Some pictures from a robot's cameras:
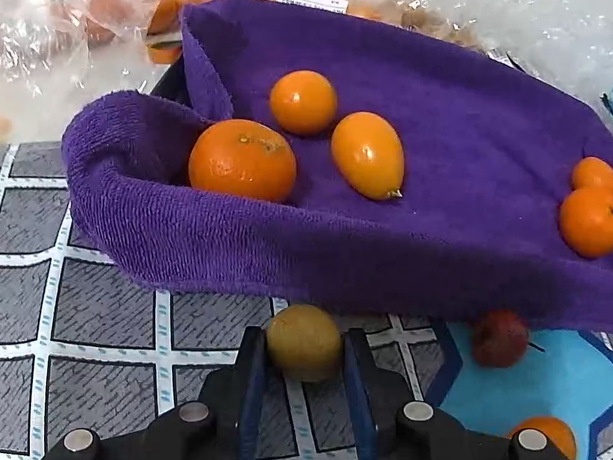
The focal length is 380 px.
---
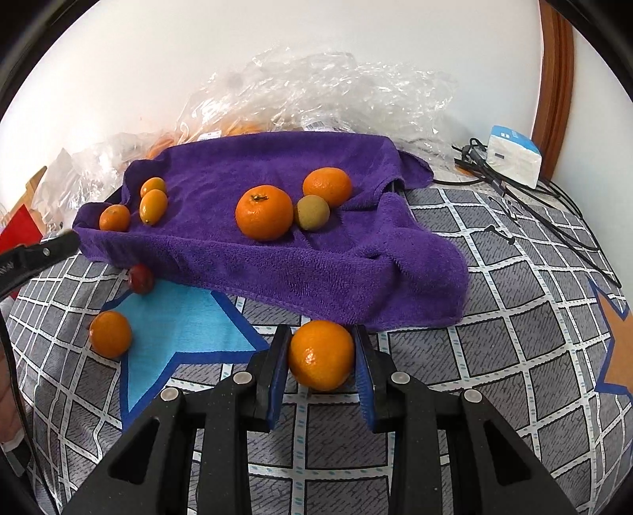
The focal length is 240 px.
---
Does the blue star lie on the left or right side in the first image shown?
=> right
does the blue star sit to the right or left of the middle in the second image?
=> left
